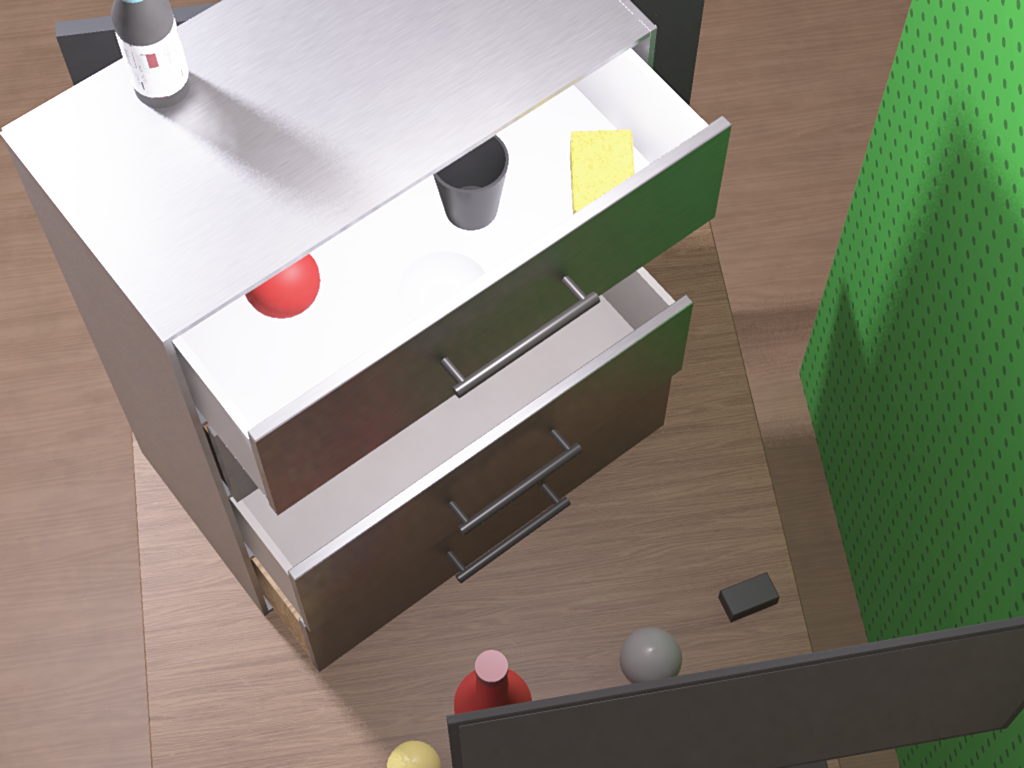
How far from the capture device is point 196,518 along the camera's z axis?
1.964 meters

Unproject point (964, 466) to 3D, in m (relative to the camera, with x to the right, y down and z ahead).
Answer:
(0.514, 0.094, 2.024)

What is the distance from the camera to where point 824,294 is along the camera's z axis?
2554 millimetres

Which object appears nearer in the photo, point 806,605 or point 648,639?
point 648,639

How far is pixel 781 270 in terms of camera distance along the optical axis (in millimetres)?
2865

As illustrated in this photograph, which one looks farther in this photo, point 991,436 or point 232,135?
point 991,436

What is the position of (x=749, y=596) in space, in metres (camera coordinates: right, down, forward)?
(0.259, 0.232, 1.944)

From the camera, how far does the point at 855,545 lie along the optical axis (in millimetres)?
2574

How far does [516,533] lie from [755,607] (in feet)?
0.902

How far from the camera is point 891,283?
2213 mm

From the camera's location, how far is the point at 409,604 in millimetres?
1947

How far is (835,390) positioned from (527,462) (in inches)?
34.51

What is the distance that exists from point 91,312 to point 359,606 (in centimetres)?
41.8

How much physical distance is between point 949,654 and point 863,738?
240 millimetres

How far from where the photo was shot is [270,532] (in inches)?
71.91

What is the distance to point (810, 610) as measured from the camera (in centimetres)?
260.1

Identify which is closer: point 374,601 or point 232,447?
point 232,447

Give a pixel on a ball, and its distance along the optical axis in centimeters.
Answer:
[650, 655], 187.0 centimeters
